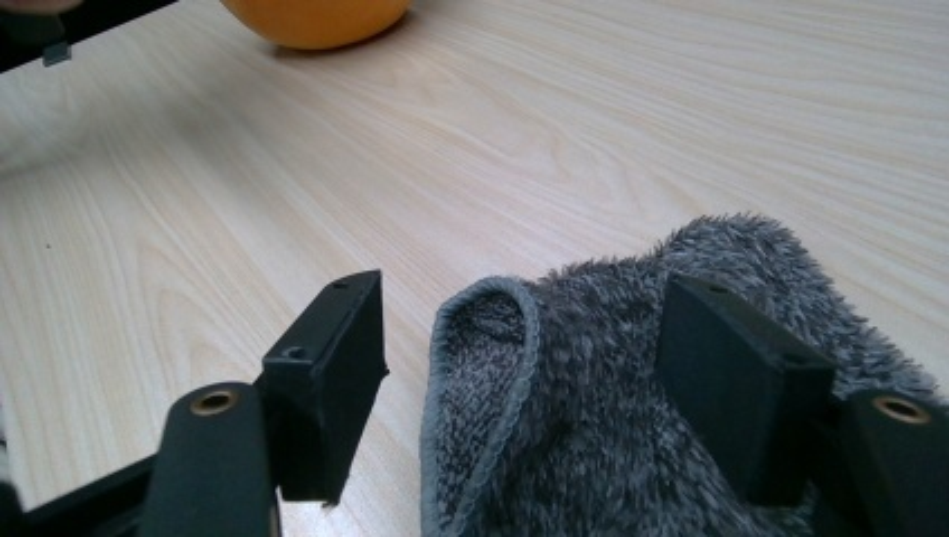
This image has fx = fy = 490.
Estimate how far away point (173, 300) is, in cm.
20.9
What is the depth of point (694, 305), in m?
0.088
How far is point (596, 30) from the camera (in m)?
0.306
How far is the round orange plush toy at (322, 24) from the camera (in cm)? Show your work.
True size ≈ 9.8 cm
Endpoints: (245, 24), (392, 24)
Apparent size = 392 − 245 = 147 px
Distance = focal length × true size ÷ apparent size = 490 × 9.8 ÷ 147 = 32.7 cm
